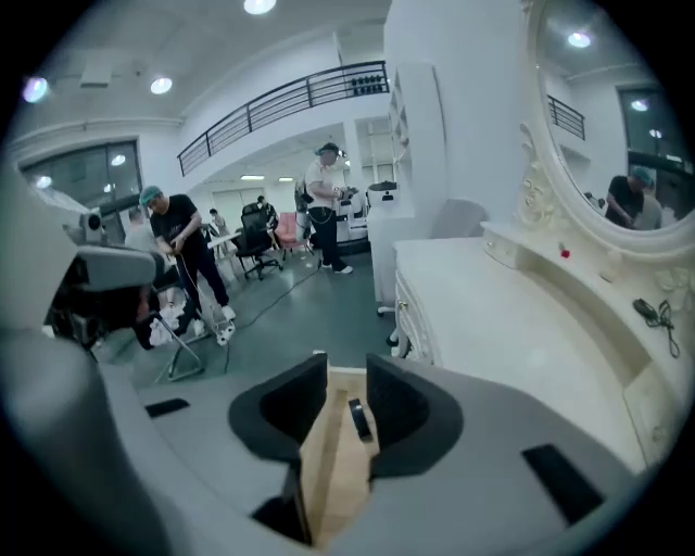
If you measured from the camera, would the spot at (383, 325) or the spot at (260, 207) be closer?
spot at (383, 325)
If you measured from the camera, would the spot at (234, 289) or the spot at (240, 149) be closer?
spot at (234, 289)
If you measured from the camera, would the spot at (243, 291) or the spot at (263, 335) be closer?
spot at (263, 335)
